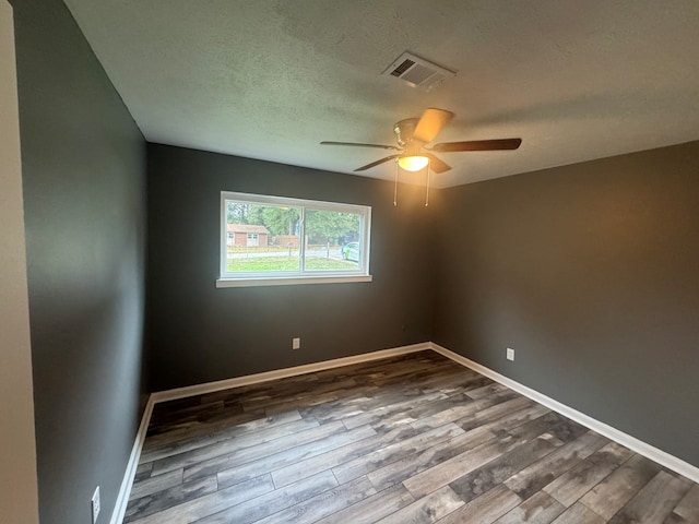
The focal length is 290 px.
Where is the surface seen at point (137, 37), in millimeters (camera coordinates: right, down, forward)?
(-853, -901, 1161)

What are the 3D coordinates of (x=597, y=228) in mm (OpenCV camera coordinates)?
(2071, -278, 2410)

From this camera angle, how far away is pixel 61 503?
0.93 m

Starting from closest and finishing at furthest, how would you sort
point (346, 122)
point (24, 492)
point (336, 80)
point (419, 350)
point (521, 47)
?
point (24, 492) → point (521, 47) → point (336, 80) → point (346, 122) → point (419, 350)

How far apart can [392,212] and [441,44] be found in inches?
100

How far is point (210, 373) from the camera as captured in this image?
110 inches

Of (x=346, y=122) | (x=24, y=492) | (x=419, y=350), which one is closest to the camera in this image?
(x=24, y=492)

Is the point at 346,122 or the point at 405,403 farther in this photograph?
the point at 405,403

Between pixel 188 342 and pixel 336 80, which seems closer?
pixel 336 80

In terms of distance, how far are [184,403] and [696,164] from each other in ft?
14.1

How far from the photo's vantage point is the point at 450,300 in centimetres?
379

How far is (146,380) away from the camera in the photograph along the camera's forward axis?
2.38 metres

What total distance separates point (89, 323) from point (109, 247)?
17.5 inches

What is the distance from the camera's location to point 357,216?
356cm

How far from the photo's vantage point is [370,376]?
3.22 meters

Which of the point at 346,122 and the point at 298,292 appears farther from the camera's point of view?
the point at 298,292

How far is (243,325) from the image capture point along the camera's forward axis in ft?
9.47

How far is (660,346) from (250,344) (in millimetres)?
3372

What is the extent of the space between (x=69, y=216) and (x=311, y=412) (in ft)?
7.21

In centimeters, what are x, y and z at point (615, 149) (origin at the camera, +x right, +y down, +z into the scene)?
(199, -85, 216)

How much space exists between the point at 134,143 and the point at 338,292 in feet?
7.41

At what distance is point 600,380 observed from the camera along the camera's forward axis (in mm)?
2406

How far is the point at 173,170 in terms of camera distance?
2.54m
